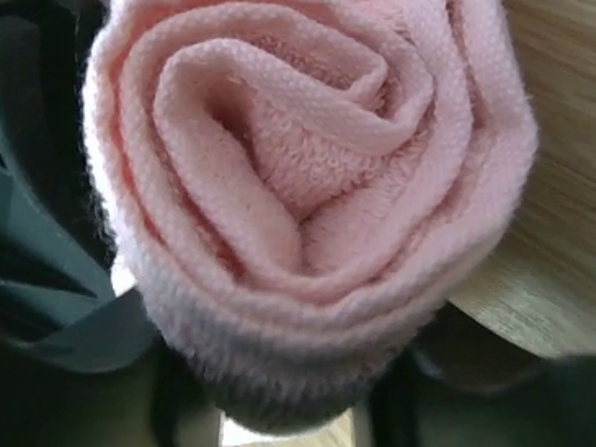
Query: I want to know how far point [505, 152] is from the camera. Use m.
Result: Roughly 0.093 m
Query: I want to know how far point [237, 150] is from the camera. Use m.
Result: Roughly 0.094 m
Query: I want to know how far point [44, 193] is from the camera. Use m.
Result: Roughly 0.176 m
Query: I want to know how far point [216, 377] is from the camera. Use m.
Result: Roughly 0.088 m
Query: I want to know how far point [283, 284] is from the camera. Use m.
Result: Roughly 0.085 m
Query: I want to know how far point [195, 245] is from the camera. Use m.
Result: Roughly 0.085 m
